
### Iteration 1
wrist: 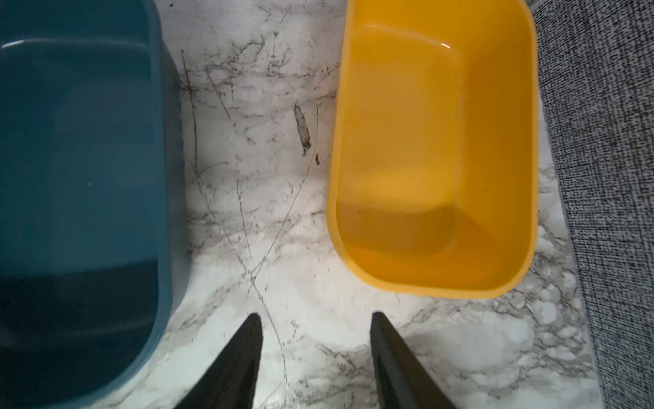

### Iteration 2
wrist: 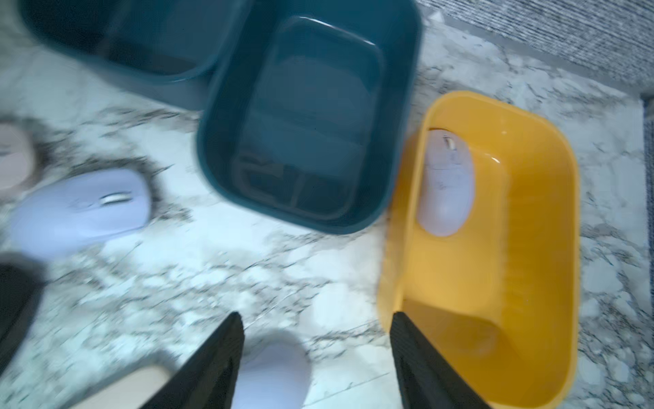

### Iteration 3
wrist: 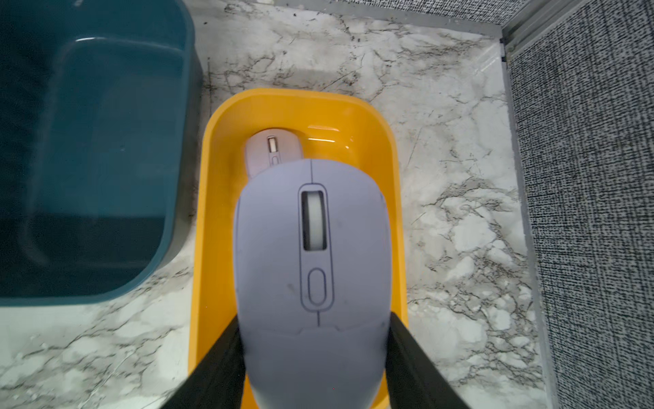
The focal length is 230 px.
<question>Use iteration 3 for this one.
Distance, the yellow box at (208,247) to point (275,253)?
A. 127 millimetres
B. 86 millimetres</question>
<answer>A</answer>
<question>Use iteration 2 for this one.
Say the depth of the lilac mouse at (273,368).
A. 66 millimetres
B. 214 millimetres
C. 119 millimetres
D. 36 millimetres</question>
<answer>B</answer>
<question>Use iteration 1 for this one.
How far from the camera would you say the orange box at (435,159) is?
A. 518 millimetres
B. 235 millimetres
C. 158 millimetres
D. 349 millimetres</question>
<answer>B</answer>
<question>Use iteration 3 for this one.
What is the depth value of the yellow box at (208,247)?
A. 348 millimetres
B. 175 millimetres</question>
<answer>B</answer>
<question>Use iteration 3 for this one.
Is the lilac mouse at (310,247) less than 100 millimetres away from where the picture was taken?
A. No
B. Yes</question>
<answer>B</answer>
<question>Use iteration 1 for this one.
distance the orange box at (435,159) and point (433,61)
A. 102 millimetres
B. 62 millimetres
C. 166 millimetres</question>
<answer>A</answer>
